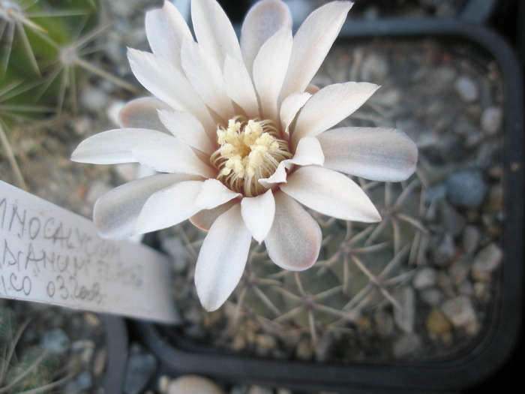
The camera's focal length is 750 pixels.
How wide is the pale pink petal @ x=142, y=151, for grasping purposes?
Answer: 0.005 meters
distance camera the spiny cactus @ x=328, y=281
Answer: 0.134 meters
